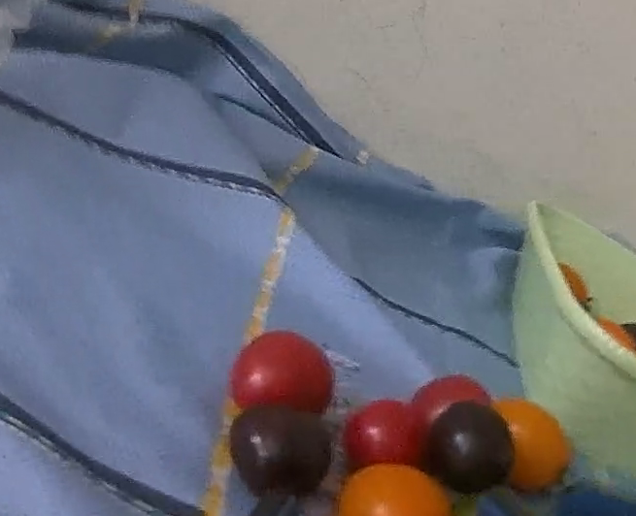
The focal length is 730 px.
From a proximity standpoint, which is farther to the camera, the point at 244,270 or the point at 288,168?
the point at 288,168

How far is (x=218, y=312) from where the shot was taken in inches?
9.59

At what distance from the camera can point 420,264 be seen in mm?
360

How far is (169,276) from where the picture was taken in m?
0.247

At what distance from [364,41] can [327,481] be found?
251mm

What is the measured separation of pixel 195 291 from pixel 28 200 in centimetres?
7.0

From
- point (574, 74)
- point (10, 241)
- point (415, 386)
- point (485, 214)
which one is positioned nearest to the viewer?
point (10, 241)

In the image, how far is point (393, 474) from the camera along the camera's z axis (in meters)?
0.180

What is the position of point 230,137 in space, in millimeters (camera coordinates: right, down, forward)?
(-40, -55, 328)

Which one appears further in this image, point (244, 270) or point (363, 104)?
point (363, 104)

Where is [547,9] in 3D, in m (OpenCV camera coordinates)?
(0.119, -0.137, 0.360)

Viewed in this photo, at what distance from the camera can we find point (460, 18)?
36.6cm

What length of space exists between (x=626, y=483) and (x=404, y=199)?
0.189 metres

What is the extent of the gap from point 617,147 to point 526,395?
0.618ft

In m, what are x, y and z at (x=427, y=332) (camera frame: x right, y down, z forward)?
(0.046, 0.031, 0.304)

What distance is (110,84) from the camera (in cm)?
32.0

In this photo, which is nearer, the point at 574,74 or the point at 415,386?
the point at 415,386

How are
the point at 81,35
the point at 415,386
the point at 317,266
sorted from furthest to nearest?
1. the point at 81,35
2. the point at 317,266
3. the point at 415,386

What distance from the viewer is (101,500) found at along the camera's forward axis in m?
0.158

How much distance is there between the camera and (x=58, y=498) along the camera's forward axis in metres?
0.152

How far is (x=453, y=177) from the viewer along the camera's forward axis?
0.417m

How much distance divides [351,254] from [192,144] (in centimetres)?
8.8

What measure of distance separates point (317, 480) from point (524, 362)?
0.520ft
